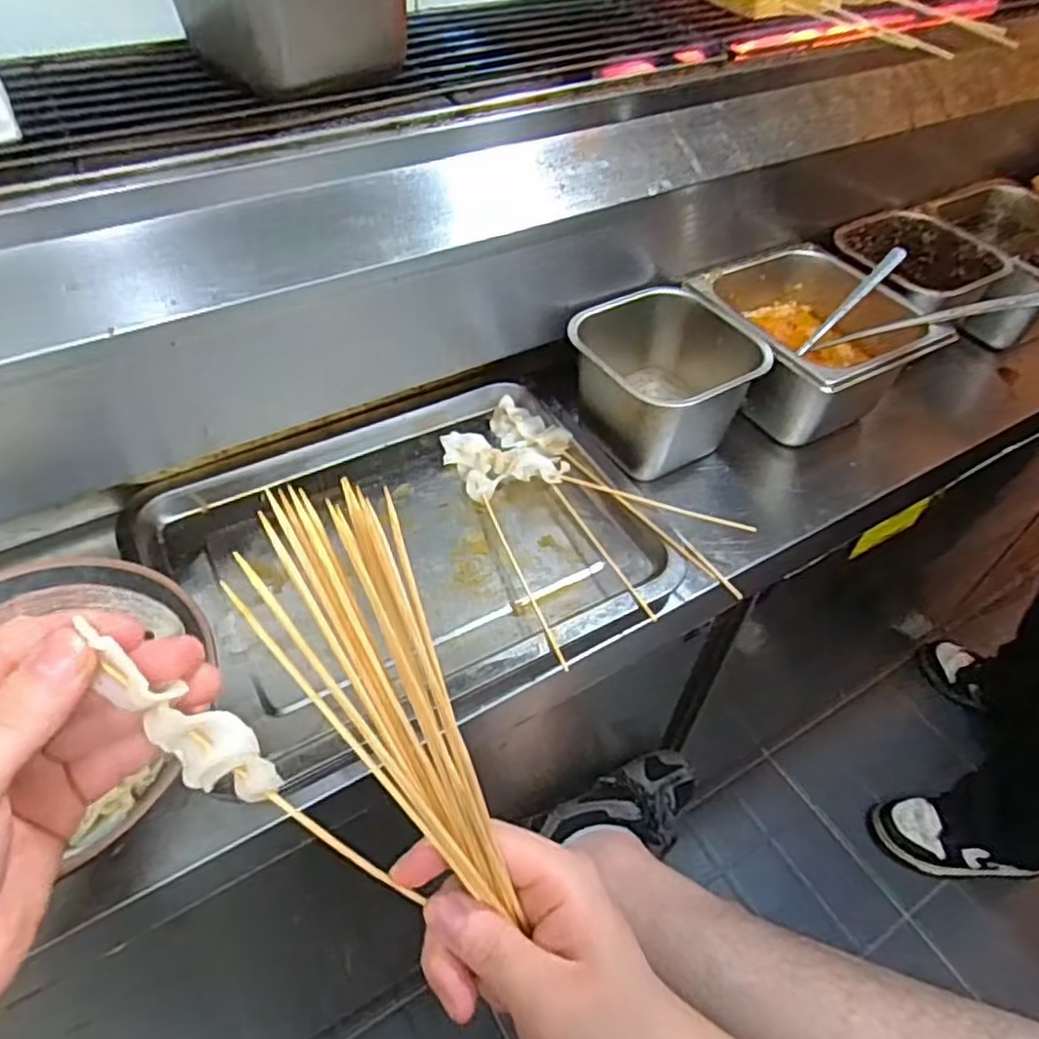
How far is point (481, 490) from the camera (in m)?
0.518
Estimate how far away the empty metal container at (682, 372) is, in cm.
60.5
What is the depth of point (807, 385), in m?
0.597
